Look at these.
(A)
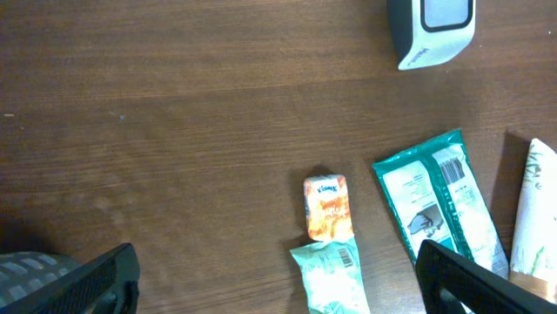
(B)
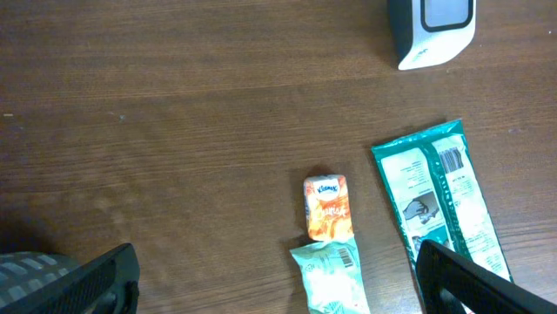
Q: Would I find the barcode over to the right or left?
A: Right
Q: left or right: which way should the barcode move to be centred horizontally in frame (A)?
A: Left
